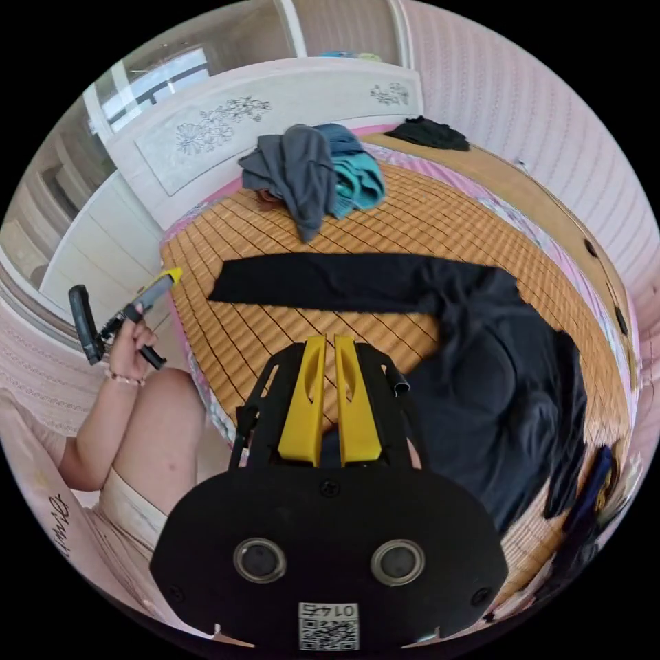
The range from the camera to the point at 192,239 is 19.0 inches.
The point at 440,360 is at a depth of 10.0 inches.
In camera coordinates, the point at 279,198 has a depth of 15.1 inches.
The range from the camera to the point at 362,315 is 12.2 inches.
Between the point at 216,262 and the point at 221,311, the one that comes first in depth is the point at 221,311.
Measured in 3D, the distance from the point at 440,360 to the point at 375,427 is 9.3 inches.
Measured from the camera, the point at 375,427 is 2.6 inches away.
A string stretched from the point at 362,315 to the point at 216,262 would measure 15.0 inches.
